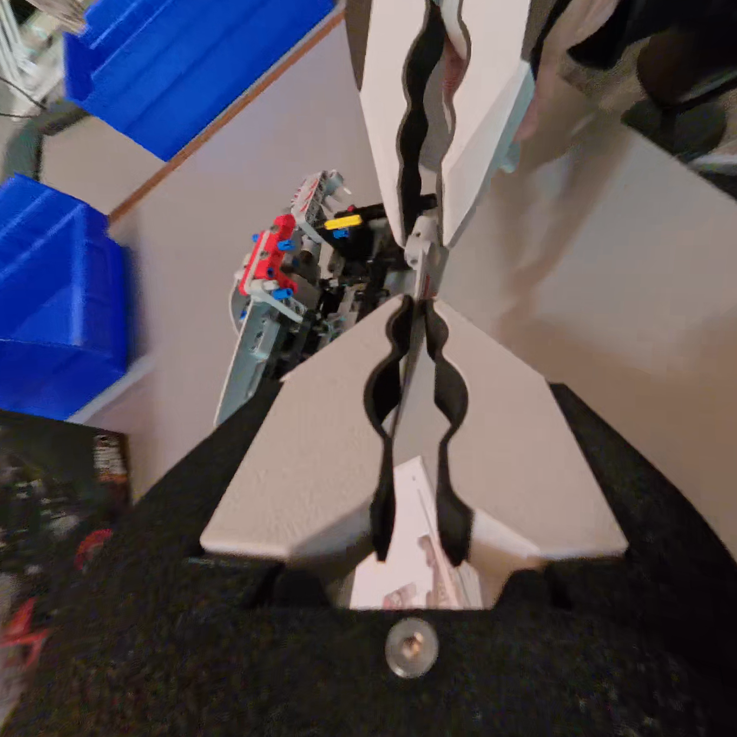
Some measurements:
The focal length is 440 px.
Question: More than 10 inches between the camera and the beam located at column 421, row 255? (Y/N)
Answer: N

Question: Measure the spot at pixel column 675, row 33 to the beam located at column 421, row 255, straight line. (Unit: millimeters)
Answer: about 301 millimeters

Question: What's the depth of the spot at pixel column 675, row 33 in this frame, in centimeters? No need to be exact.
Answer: about 27 centimeters

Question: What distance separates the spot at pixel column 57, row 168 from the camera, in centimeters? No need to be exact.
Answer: about 71 centimeters

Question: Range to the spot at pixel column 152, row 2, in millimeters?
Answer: about 561 millimeters

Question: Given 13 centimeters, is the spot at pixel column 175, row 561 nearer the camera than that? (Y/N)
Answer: Y

